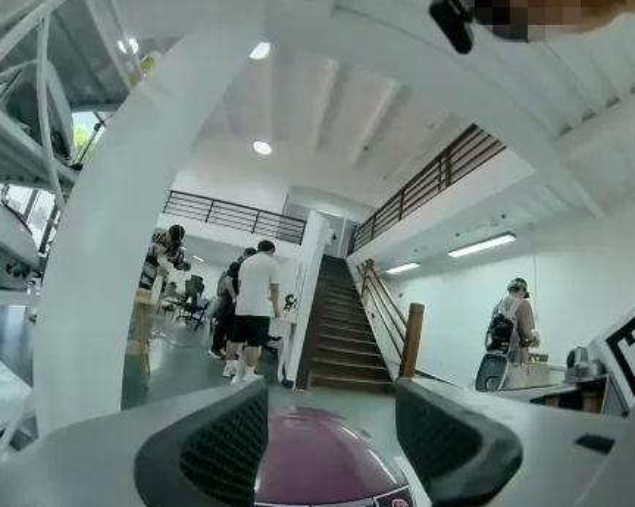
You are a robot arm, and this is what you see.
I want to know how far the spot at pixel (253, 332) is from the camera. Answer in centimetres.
232 centimetres.
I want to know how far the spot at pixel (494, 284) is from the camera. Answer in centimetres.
280 centimetres.
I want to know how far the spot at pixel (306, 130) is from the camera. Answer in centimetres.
660 centimetres.
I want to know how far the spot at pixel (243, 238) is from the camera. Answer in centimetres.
643 centimetres.
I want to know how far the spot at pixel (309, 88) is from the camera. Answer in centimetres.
513 centimetres.
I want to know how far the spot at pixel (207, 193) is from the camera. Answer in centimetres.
666 centimetres.
